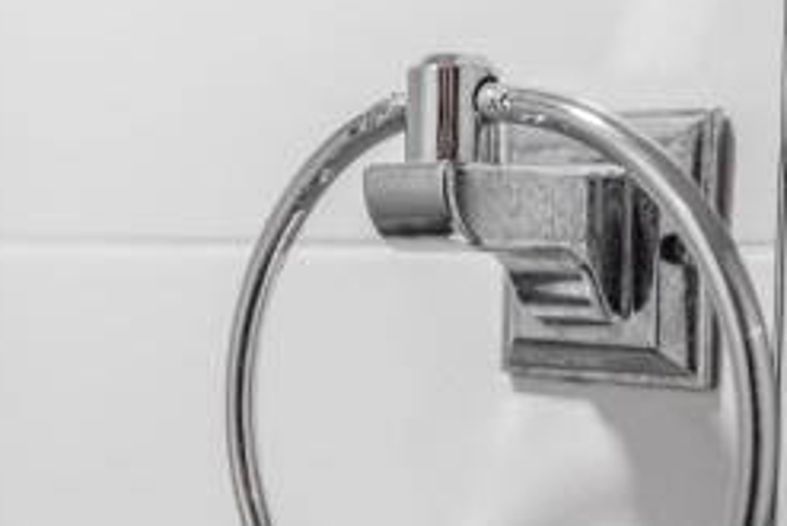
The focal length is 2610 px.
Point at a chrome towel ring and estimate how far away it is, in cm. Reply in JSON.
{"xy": [673, 205], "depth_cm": 67.3}
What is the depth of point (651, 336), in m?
0.74
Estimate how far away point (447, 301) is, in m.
0.81
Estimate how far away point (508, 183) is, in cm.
71.0
